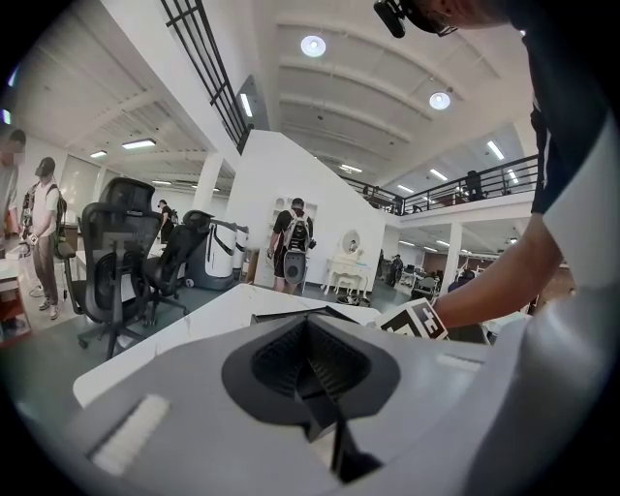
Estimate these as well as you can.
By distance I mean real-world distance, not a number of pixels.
Tell me the distance between the spot at pixel x=362, y=175 and the spot at pixel x=249, y=264. Round it. Use a full sentence.
Answer:
The segment joining the spot at pixel x=362, y=175 and the spot at pixel x=249, y=264 has a length of 7.8 m.
Tell me the distance between the spot at pixel x=364, y=258 and the spot at pixel x=269, y=168. Round it. Use a full sentence.
Answer:
The segment joining the spot at pixel x=364, y=258 and the spot at pixel x=269, y=168 has a length of 3.2 m.
Tell me the distance between the spot at pixel x=321, y=262 and the spot at pixel x=301, y=158. Round it. Use a full sentence.
Answer:
The segment joining the spot at pixel x=321, y=262 and the spot at pixel x=301, y=158 has a length of 2.5 m.
Please tell me whether the spot at pixel x=347, y=200 or the spot at pixel x=362, y=175 is farther from the camera. Use a full sentence.
Answer:
In terms of distance to the camera, between the spot at pixel x=347, y=200 and the spot at pixel x=362, y=175 the larger belongs to the spot at pixel x=362, y=175.
Where along the depth axis is the spot at pixel x=301, y=158, counting from the camera? Round it. Use a full sentence.
Answer:
The spot at pixel x=301, y=158 lies at roughly 3.2 m from the camera.
I need to know which of the spot at pixel x=364, y=258 and the spot at pixel x=249, y=264 is farther from the camera. Use a full sentence.
Answer:
Of the spot at pixel x=364, y=258 and the spot at pixel x=249, y=264, the one sitting further away is the spot at pixel x=364, y=258.
what is distance of the spot at pixel x=269, y=168 to the camera
Round it. Use a full sentence.
Answer:
The spot at pixel x=269, y=168 appears at a camera distance of 3.1 m.
